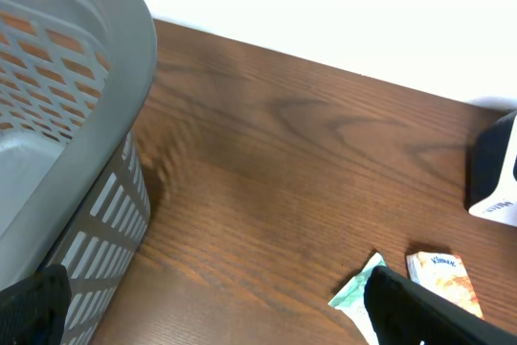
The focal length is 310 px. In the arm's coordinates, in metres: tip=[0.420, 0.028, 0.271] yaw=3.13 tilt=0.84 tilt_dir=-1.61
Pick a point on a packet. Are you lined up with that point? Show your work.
Packet: pixel (346, 302)
Where the gripper would land, going straight down: (206, 294)
Offset right in the image ≈ 0.160 m
Offset up in the image ≈ -0.008 m
Image right, in the arm's axes = (cos(yaw), sin(yaw)) = (cos(3.13), sin(3.13)) = (-1.000, 0.012)
Image up, in the arm's axes = (-sin(yaw), cos(yaw)) = (-0.012, -1.000)
Move = offset right * image right + offset up * image up = 0.160 * (-1.000, 0.012) + (-0.008) * (-0.012, -1.000) = (-0.160, 0.010) m
New position = tip + move = (0.420, 0.028) + (-0.160, 0.010) = (0.260, 0.038) m
Length of the move = sqrt((-0.160)^2 + 0.010^2) = 0.160 m
Lined up (within 0.02 m)? 0.160 >= 0.02, so no
